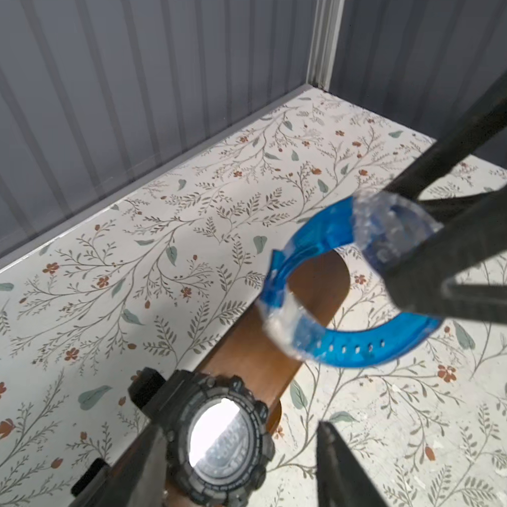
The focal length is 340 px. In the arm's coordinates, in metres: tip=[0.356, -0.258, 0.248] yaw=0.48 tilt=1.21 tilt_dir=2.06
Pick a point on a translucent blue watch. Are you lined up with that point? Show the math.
Translucent blue watch: pixel (381, 222)
Where the gripper would land if it went straight down: (237, 491)
Error right in the picture ≈ 0.051 m
Error up in the picture ≈ 0.056 m
Picture right, in the arm's axes = (cos(yaw), sin(yaw)) = (cos(0.48), sin(0.48)) = (0.887, 0.462)
Picture up, in the arm's axes = (-sin(yaw), cos(yaw)) = (-0.462, 0.887)
Move = error right · picture right + error up · picture up = 0.051 · (0.887, 0.462) + 0.056 · (-0.462, 0.887) = (0.019, 0.073) m
New position = tip + move = (0.356, -0.258) + (0.019, 0.073) = (0.375, -0.185) m
Length of the move = √(0.019² + 0.073²) = 0.075 m
Lined up (within 0.02 m)? 0.075 ≥ 0.02, so no
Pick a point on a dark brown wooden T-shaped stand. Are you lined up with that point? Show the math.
Dark brown wooden T-shaped stand: pixel (245, 355)
Where the gripper would land if it went straight down: (237, 491)
Error right in the picture ≈ 0.005 m
Error up in the picture ≈ 0.062 m
Picture right, in the arm's axes = (cos(yaw), sin(yaw)) = (cos(0.48), sin(0.48)) = (0.887, 0.462)
Picture up, in the arm's axes = (-sin(yaw), cos(yaw)) = (-0.462, 0.887)
Move = error right · picture right + error up · picture up = 0.005 · (0.887, 0.462) + 0.062 · (-0.462, 0.887) = (-0.024, 0.057) m
New position = tip + move = (0.356, -0.258) + (-0.024, 0.057) = (0.332, -0.201) m
Length of the move = √((-0.024)² + 0.057²) = 0.062 m
Lined up (within 0.02 m)? 0.062 ≥ 0.02, so no
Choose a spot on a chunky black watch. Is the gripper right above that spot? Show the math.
Chunky black watch: pixel (208, 413)
Where the gripper would land if it went straight down: (237, 491)
Error right in the picture ≈ -0.013 m
Error up in the picture ≈ 0.027 m
Picture right, in the arm's axes = (cos(yaw), sin(yaw)) = (cos(0.48), sin(0.48)) = (0.887, 0.462)
Picture up, in the arm's axes = (-sin(yaw), cos(yaw)) = (-0.462, 0.887)
Move = error right · picture right + error up · picture up = -0.013 · (0.887, 0.462) + 0.027 · (-0.462, 0.887) = (-0.024, 0.018) m
New position = tip + move = (0.356, -0.258) + (-0.024, 0.018) = (0.332, -0.240) m
Length of the move = √((-0.024)² + 0.018²) = 0.030 m
Lined up (within 0.02 m)? 0.030 ≥ 0.02, so no
